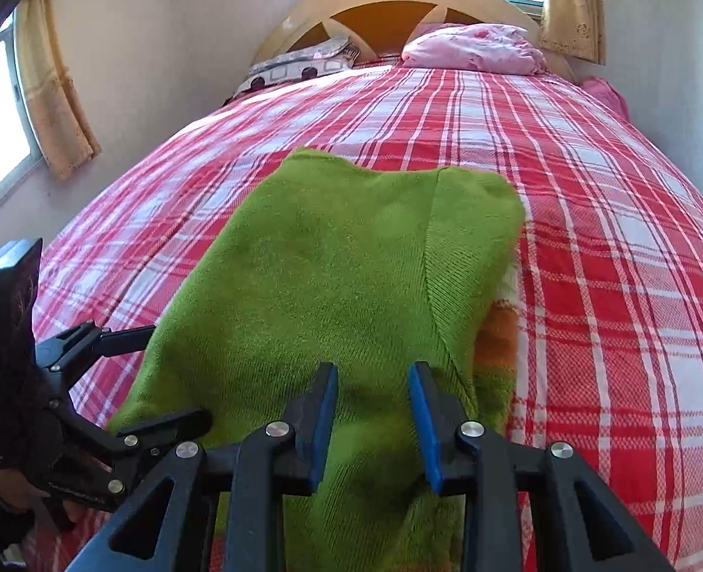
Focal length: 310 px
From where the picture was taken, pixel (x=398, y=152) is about 34.9 centimetres away.
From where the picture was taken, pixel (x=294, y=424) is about 8.0 centimetres away.
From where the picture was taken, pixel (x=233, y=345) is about 14.2 centimetres away.
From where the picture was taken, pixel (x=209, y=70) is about 154.3 centimetres away.
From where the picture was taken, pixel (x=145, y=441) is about 10.6 centimetres away.
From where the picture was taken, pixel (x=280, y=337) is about 14.1 centimetres away.
